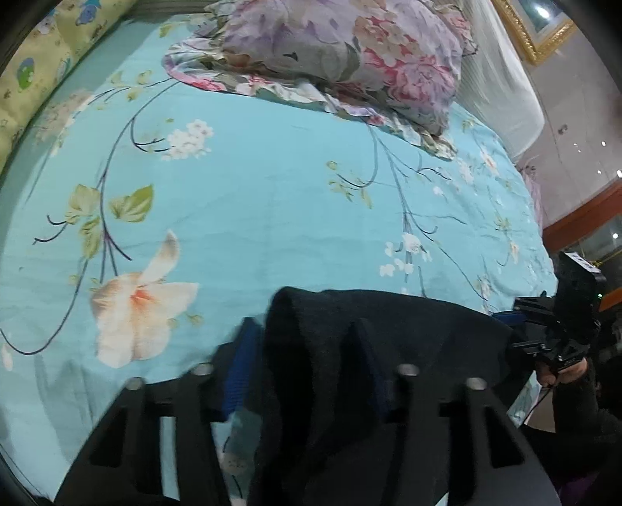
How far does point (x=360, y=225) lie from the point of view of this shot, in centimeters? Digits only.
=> 19.6
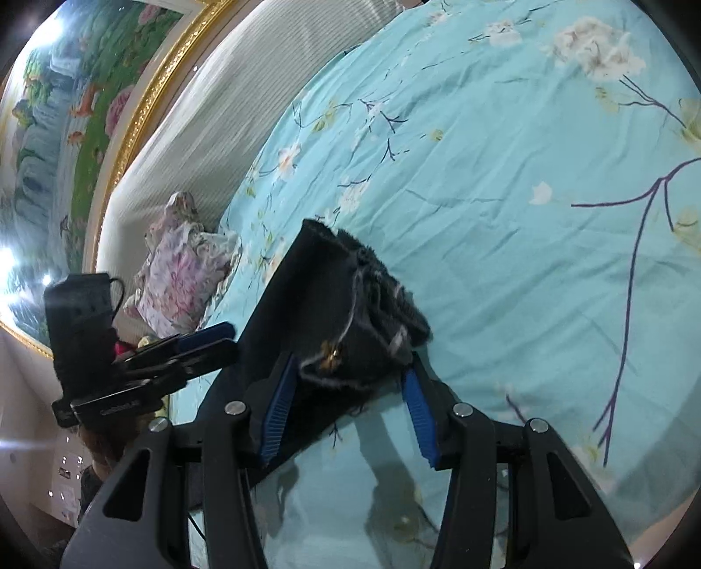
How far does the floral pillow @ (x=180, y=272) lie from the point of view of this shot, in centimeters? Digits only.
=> 58.5
